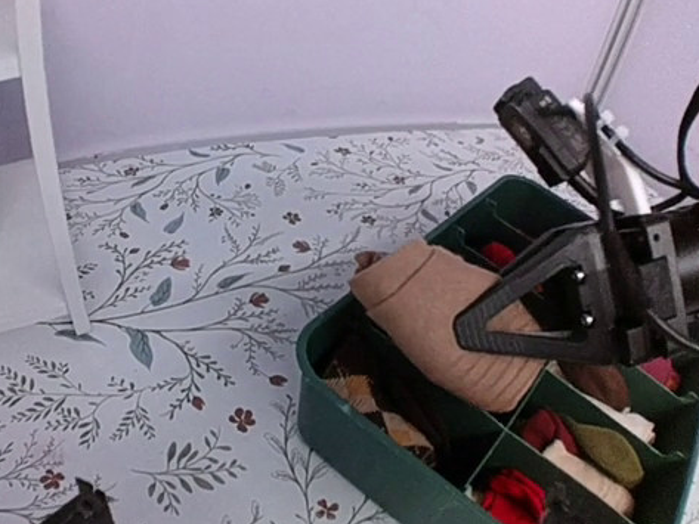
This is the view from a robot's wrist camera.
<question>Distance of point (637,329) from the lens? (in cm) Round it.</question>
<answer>Its depth is about 20 centimetres.</answer>
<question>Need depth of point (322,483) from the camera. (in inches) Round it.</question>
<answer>It's 11 inches away.</answer>
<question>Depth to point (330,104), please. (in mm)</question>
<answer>It's about 610 millimetres away.</answer>
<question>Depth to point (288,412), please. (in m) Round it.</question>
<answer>It's roughly 0.32 metres from the lens.</answer>
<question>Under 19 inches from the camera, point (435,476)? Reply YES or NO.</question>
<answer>YES</answer>
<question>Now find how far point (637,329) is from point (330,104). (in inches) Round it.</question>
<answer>I get 19 inches.</answer>
